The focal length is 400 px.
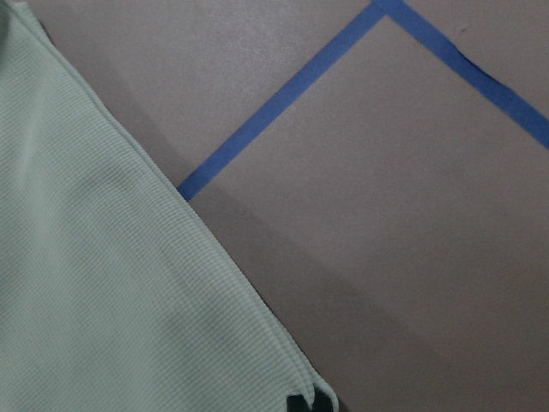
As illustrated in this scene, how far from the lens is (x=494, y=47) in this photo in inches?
7.10

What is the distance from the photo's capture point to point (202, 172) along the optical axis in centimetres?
20.3

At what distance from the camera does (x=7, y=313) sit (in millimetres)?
208

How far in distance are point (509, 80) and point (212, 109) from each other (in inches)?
5.57

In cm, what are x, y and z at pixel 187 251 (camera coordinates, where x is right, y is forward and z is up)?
(-4.0, 17.9, -2.1)

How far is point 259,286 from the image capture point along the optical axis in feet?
0.613

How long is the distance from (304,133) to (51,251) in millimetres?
143

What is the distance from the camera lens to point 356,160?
18.7 centimetres

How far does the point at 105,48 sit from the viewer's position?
23.0 cm

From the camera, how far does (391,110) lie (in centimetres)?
18.7

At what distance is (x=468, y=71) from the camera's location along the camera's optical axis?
0.181 m

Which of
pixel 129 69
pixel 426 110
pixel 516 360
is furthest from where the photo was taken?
pixel 129 69

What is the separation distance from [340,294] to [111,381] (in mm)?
114

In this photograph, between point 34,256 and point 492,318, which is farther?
point 34,256

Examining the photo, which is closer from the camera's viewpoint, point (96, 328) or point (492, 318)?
point (492, 318)

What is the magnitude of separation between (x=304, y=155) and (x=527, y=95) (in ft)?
0.333

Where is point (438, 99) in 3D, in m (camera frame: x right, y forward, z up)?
(0.075, 0.182, 0.048)

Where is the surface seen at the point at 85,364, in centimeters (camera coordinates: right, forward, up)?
(-9.2, 19.1, -7.7)

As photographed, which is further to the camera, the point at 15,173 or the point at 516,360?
the point at 15,173

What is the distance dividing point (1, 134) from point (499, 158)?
0.258m

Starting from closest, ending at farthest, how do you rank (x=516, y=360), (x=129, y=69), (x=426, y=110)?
(x=516, y=360) < (x=426, y=110) < (x=129, y=69)

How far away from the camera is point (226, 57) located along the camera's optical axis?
0.211 meters

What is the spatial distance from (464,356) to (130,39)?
0.234 m
